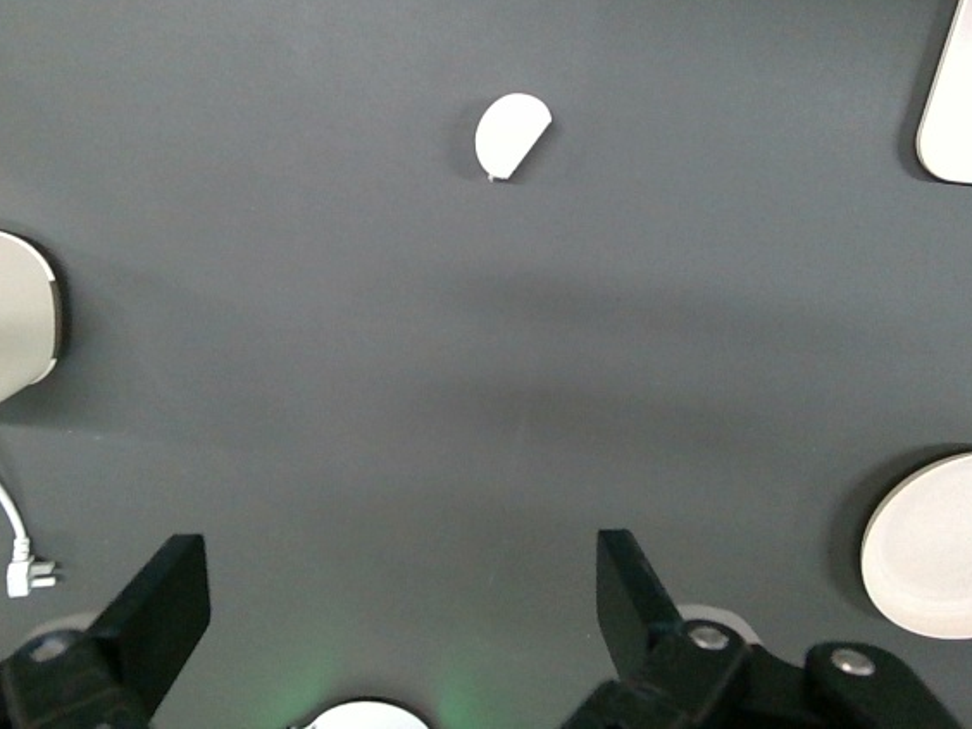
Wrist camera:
> Ignore everything else; how wide is the bun? No need to be exact.
2 in
> what is distance between the bun near (510,135) and the plate near (931,550)
No need to be exact.
21 in
> What's the depth of the bun in this frame? No need to be exact.
19 in
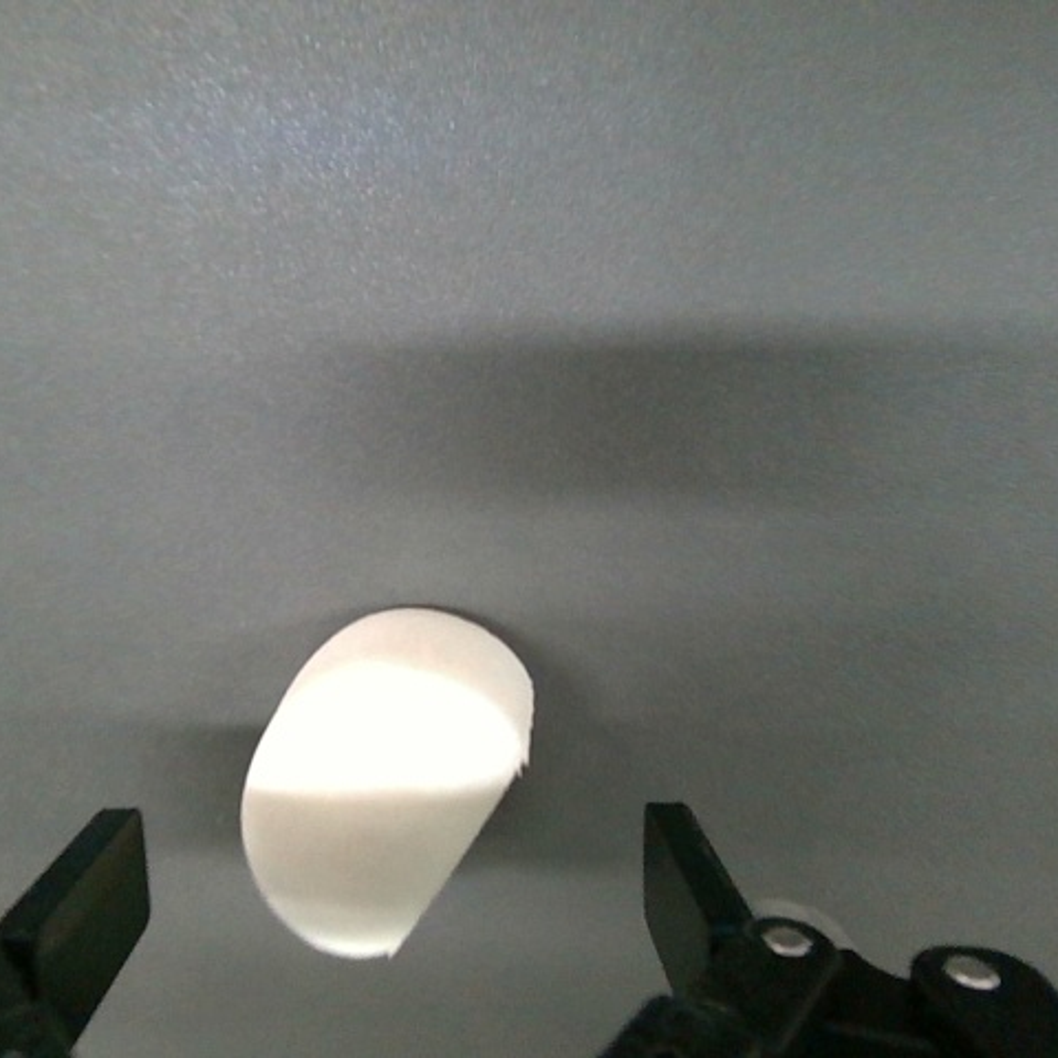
> What's the depth of the bun in this frame? No need to be exact.
6 in
